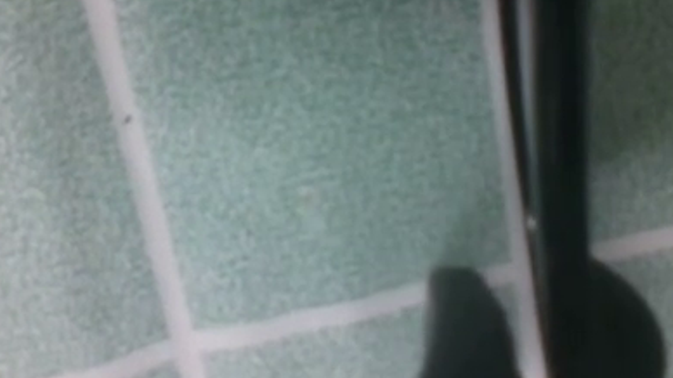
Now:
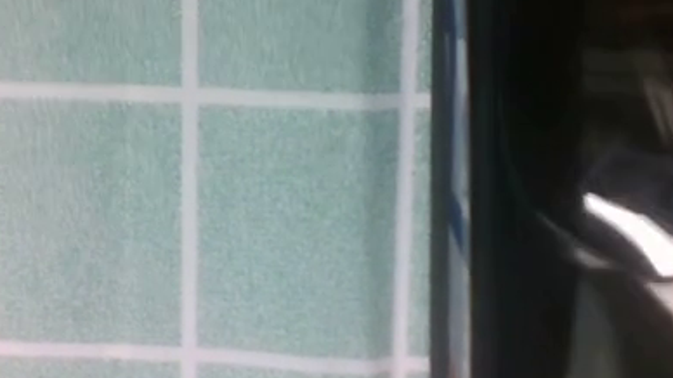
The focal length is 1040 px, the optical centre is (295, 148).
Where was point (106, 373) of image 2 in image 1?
out of view
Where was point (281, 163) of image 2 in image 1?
out of view
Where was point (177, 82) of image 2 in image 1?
out of view
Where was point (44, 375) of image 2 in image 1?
out of view
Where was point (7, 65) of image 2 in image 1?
out of view
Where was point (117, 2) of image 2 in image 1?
out of view
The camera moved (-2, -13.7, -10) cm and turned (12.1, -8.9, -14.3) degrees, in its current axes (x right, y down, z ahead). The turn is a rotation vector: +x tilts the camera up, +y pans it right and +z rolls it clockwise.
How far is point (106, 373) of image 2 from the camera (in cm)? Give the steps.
Same point in image 1: out of view, so can't triangulate
Depth: about 19.6 cm
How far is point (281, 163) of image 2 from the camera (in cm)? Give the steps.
Same point in image 1: out of view, so can't triangulate
Depth: about 18.7 cm
